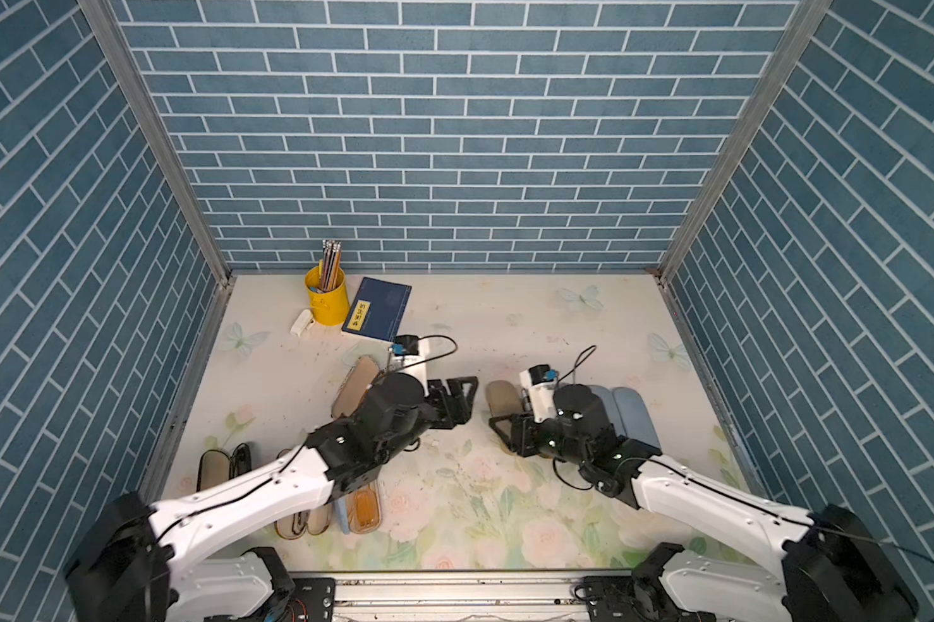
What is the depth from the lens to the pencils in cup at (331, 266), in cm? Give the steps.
Opposite edges: (330, 292), (332, 239)
Physical size ≈ 12.5 cm
Size in pixels = √((332 - 330)² + (292 - 239)²) = 53 px
Focal length ≈ 470 px
Distance from the camera = focal length × physical size / size in pixels = 470 × 12.5 / 53 = 110.8 cm
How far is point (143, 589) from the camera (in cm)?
38.0
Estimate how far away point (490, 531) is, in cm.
82.8
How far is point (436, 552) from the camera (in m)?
0.81
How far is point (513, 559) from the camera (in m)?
0.80
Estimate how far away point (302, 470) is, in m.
0.53
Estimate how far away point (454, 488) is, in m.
0.88
